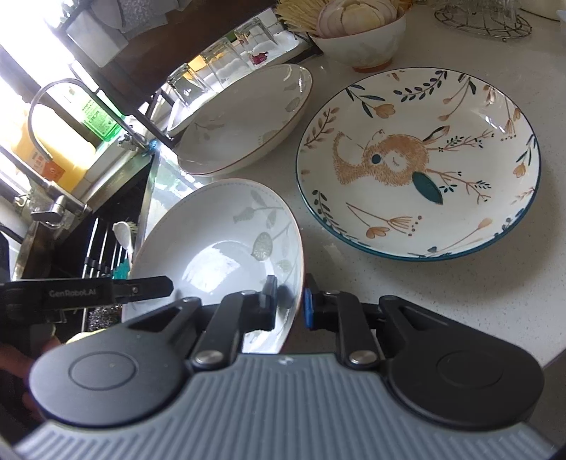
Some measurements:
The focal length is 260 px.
Prompt: depth of the spot at column 232, row 313
(A) 136 millimetres
(B) 77 millimetres
Response: B

Prompt: What's the camera depth reading for the spot at column 317, row 35?
(A) 244 millimetres
(B) 466 millimetres
(C) 128 millimetres
Response: A

Prompt: The spot at column 165, row 361 closer than 100 millimetres to the lens?
(A) Yes
(B) No
Response: A

